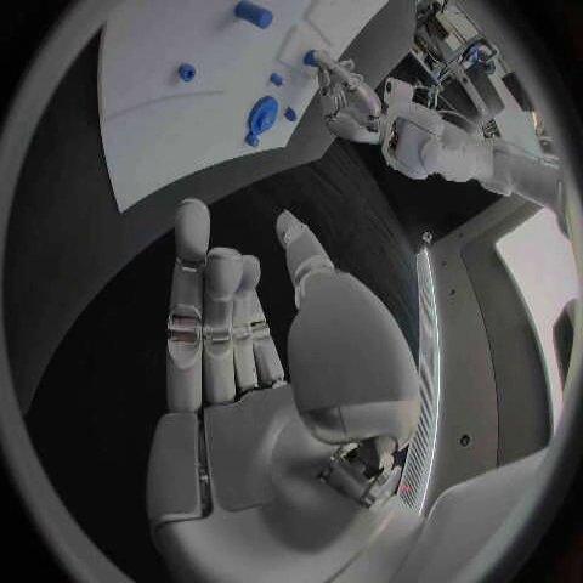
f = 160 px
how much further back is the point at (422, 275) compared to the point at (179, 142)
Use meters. 1.78 m
